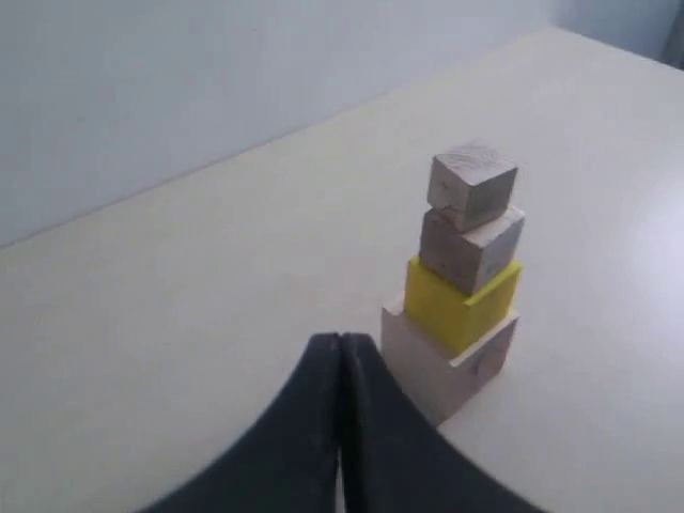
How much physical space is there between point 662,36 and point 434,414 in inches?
52.28

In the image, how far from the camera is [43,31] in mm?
538

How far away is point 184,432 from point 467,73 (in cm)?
73.0

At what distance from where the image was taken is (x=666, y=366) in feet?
1.562

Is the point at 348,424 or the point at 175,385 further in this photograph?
the point at 175,385

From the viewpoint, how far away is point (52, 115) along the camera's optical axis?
58.9 centimetres

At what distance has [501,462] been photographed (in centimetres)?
42.0

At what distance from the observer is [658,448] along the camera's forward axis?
0.421m

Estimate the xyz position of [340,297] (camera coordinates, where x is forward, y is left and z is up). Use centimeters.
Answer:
(55.4, 0.0, -6.8)

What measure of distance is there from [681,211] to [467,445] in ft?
1.336

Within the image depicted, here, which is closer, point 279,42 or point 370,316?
point 370,316

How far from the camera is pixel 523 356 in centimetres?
49.0

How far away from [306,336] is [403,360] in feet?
0.353

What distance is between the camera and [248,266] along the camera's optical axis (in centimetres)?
59.6

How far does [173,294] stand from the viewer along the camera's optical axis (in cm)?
57.0

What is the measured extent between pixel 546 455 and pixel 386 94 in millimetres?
613

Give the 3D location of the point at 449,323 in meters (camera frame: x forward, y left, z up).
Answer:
(0.391, -0.081, -0.067)

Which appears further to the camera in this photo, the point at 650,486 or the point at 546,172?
the point at 546,172

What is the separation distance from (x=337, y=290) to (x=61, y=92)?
14.58 inches

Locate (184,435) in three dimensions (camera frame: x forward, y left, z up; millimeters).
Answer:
(450, 132, -172)

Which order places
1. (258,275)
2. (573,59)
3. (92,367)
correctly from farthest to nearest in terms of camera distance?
(573,59), (258,275), (92,367)

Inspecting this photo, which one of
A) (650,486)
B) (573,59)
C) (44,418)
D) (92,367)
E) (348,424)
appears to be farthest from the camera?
(573,59)

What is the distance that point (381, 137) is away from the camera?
0.779m
